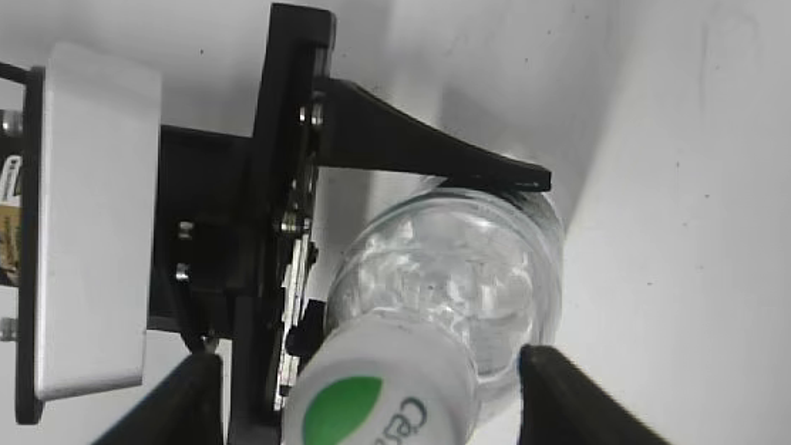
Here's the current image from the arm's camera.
the small ridged cap @ (x=379, y=434) distance from fingertips: 8 mm
